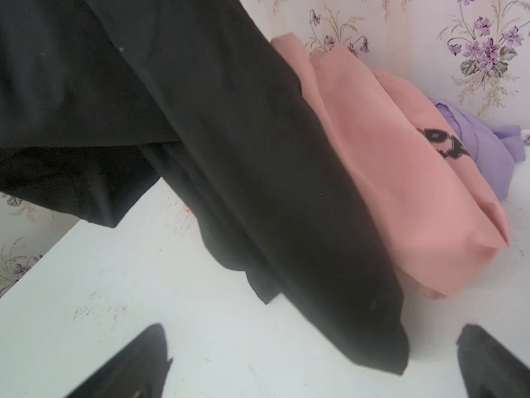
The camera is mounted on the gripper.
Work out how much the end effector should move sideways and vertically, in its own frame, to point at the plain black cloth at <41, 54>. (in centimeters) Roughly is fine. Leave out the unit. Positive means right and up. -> (-13, 7)
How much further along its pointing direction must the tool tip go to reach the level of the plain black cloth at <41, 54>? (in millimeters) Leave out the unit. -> 100
